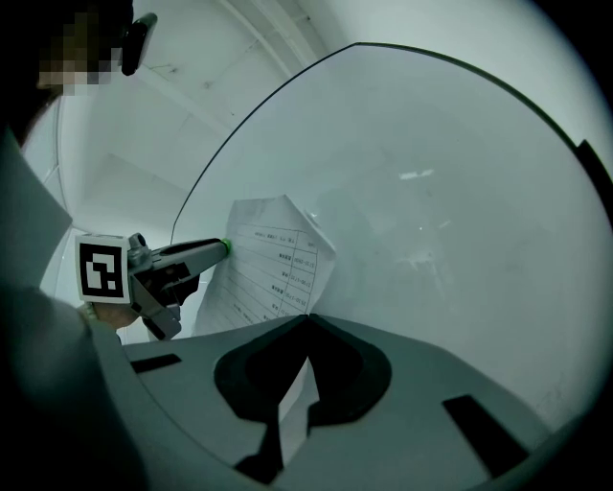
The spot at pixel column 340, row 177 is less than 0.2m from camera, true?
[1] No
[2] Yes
[2] Yes
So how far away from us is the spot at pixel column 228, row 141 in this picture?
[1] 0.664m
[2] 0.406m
[2] 0.406m
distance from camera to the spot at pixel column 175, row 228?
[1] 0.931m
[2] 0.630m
[2] 0.630m
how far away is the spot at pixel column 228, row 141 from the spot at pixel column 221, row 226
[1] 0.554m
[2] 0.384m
[2] 0.384m
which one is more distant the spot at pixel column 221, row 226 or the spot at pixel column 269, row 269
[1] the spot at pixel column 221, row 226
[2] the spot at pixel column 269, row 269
[1] the spot at pixel column 221, row 226
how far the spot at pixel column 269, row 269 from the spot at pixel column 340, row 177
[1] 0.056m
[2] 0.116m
[2] 0.116m
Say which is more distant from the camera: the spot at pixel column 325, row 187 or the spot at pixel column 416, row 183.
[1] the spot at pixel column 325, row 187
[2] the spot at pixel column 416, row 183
[1] the spot at pixel column 325, row 187
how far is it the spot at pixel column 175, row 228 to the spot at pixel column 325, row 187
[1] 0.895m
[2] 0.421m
[1] 0.895m
